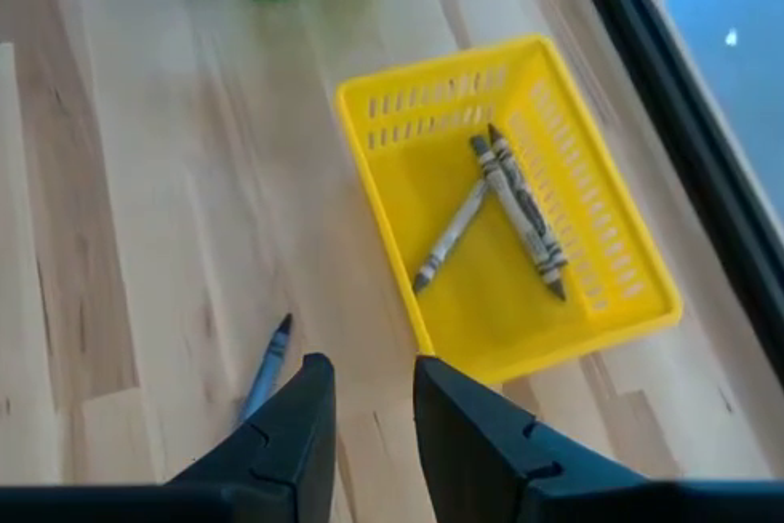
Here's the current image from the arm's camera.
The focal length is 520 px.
Which side of the image would the yellow bin @ [644, 304] move toward on its way to the grey-blue crayon @ [264, 371], the left or the right?
(A) right (B) left
B
Picture the gripper moving 8 cm forward the way it points: would its fingertips end up past the grey-blue crayon @ [264, 371]?
(A) No (B) Yes
A
